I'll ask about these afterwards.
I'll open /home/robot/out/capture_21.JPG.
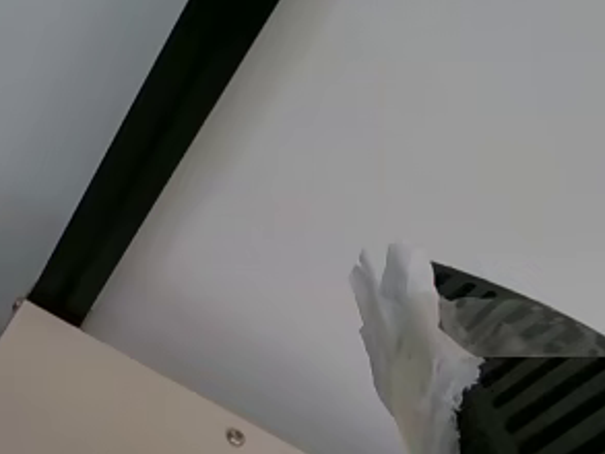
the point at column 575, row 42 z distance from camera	0.46 meters.
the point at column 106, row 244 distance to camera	0.50 meters.
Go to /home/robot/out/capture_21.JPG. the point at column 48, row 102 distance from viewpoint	0.51 meters.
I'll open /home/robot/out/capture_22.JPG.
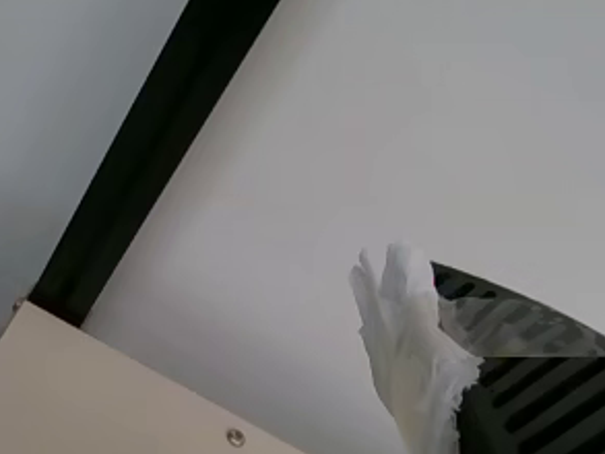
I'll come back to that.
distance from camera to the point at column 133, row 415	0.51 meters.
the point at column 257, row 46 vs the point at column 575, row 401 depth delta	0.38 meters.
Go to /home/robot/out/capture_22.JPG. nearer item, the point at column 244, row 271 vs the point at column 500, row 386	The point at column 500, row 386.
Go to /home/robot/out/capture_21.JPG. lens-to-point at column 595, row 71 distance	0.47 meters.
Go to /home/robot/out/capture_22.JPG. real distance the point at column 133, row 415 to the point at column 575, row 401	0.45 meters.
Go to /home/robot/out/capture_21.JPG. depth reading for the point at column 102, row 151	0.52 meters.
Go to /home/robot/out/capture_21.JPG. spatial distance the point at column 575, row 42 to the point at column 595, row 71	0.02 meters.
